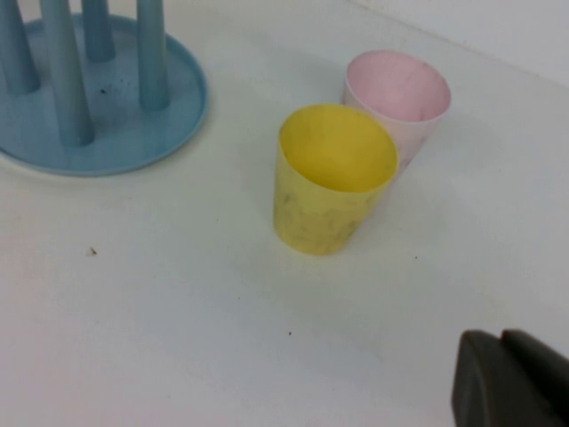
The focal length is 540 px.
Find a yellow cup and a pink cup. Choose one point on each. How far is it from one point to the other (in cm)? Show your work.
Yellow cup: pixel (336, 164), depth ≈ 38.3 cm
Pink cup: pixel (394, 86), depth ≈ 41.7 cm
Offset across the image ≈ 7.9 cm
Depth offset = 41.7 - 38.3 = 3.4 cm
Straight-line distance = sqrt(offset across the image^2 + depth offset^2) = sqrt(7.9^2 + 3.4^2) = 8.6 cm
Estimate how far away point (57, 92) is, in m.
0.369
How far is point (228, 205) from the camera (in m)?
0.398
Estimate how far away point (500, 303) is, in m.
0.389
